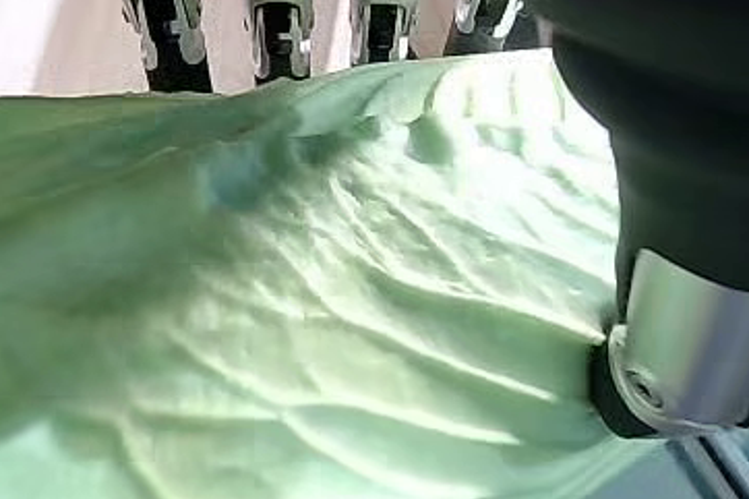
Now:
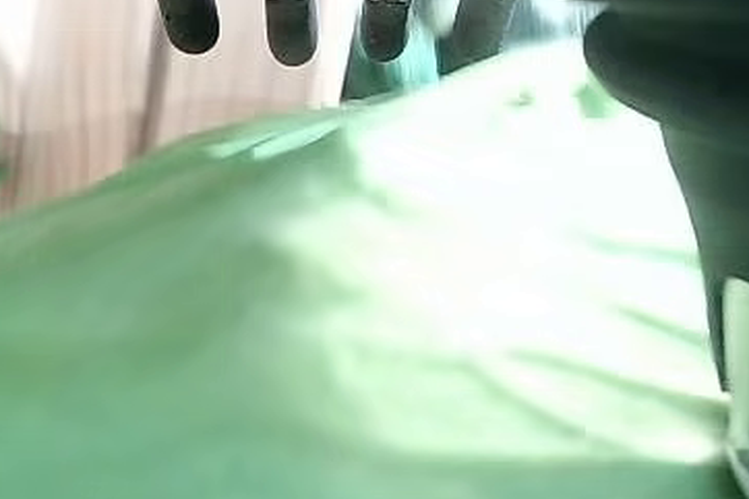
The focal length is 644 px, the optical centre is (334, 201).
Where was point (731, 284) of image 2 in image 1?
on the gripper
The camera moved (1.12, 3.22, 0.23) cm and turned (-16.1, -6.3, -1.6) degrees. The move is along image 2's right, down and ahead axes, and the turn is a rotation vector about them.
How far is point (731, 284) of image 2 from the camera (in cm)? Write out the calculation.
Match in image 1: it moves with the camera, so can't triangulate
Estimated depth ≈ 7.9 cm
